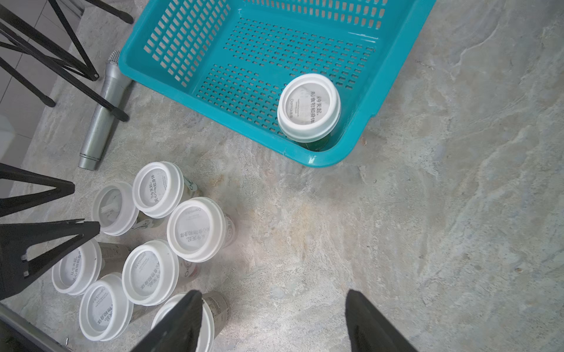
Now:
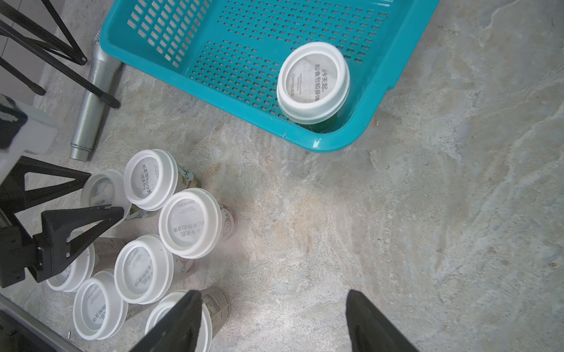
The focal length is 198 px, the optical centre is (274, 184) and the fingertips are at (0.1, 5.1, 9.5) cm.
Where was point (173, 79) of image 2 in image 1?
[181, 98]
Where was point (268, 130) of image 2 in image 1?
[269, 147]
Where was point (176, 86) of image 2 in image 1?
[183, 104]
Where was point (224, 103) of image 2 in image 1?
[228, 121]
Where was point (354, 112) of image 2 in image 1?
[344, 133]
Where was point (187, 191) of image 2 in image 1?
[194, 200]
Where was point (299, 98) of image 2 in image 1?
[297, 120]
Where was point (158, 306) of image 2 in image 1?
[162, 308]
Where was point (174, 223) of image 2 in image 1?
[181, 229]
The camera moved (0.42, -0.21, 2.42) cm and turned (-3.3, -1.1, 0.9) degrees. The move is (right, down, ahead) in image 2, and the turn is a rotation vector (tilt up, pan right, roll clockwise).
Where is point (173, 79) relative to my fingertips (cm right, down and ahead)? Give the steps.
Match in image 1: (181, 98)
Lens distortion: small
Corrected for the turn = (181, 98) rotated by (3.3, 1.1, -0.9) degrees = (182, 86)
Disparity in x = 182 − 173 = 9 px, too small to triangulate
Depth ≈ 21.0 cm
Right of the camera ≈ -10.7 cm
Down from the camera ≈ -10.5 cm
From the fingertips = (right, down, depth) − fingertips = (-10.7, -10.5, 21.0) − (0.1, 5.1, 9.5) = (-10.8, -15.6, 11.5) cm
Would the fingertips close on that exact spot? no
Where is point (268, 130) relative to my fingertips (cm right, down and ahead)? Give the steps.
Match in image 1: (269, 147)
Lens distortion: small
Corrected for the turn = (269, 147) rotated by (3.3, 1.1, -0.9) degrees = (272, 135)
Disparity in y = 135 − 130 = 5 px, too small to triangulate
Depth ≈ 16.7 cm
Right of the camera ≈ -0.5 cm
Down from the camera ≈ -4.2 cm
From the fingertips = (right, down, depth) − fingertips = (-0.5, -4.2, 16.7) − (0.1, 5.1, 9.5) = (-0.6, -9.3, 7.2) cm
Would the fingertips close on that exact spot? no
